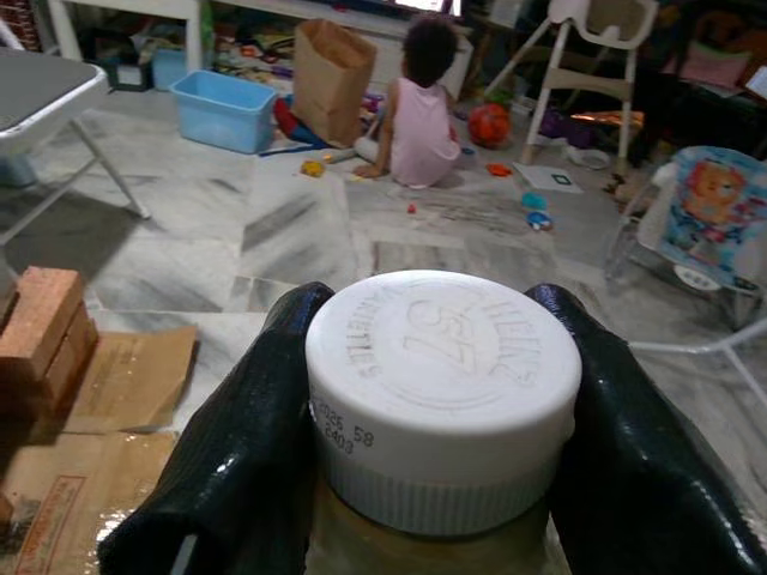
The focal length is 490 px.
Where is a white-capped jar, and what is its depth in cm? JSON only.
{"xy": [442, 388], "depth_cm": 5.9}
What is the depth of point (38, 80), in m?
0.928
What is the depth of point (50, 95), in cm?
89.8
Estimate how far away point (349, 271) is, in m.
1.303
